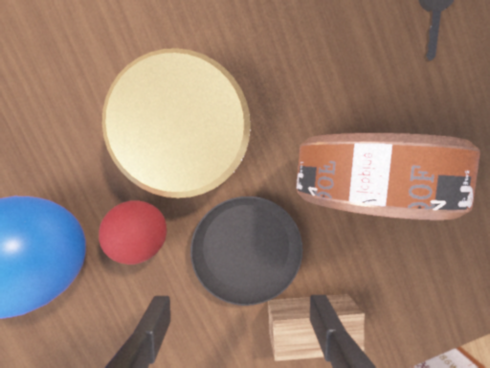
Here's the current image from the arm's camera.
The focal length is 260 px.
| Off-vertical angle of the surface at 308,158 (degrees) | 12 |
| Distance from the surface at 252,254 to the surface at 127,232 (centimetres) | 8.6 |
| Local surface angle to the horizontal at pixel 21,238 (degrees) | 50 |
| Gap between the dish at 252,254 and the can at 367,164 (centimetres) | 1.9 |
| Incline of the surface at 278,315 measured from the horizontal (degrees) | 89 |
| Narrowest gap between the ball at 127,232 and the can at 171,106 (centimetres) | 1.1 |
